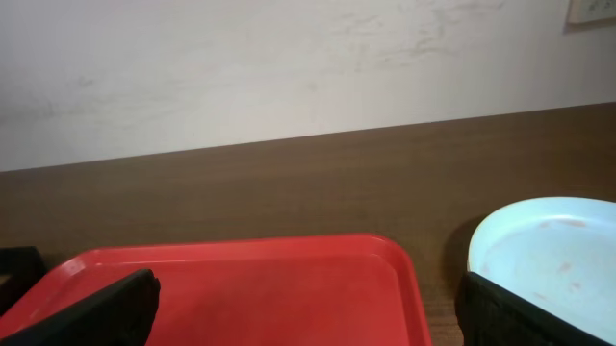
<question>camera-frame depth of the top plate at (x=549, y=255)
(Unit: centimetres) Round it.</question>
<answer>Maybe 28 centimetres.</answer>
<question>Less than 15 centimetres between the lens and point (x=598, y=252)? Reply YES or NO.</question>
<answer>NO</answer>
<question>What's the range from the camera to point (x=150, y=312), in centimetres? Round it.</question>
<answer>Looks like 9 centimetres.</answer>
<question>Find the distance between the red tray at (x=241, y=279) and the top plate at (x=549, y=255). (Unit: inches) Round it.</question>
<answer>12 inches or so.</answer>
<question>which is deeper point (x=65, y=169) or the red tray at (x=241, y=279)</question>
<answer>That would be point (x=65, y=169).</answer>
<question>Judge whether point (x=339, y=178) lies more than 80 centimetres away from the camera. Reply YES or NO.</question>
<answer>NO</answer>
